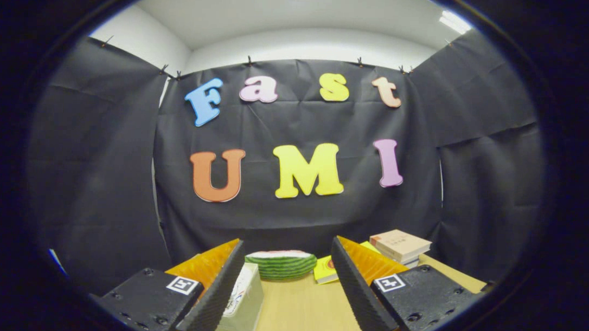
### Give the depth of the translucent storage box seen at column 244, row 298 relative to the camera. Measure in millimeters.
260 mm

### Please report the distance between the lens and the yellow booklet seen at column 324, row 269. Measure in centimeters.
56.4 cm

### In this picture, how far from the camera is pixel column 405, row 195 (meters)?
0.859 m

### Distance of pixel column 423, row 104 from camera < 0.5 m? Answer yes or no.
no

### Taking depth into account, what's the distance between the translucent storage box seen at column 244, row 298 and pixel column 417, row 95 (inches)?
63.7 in

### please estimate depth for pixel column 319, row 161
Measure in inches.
35.3 in

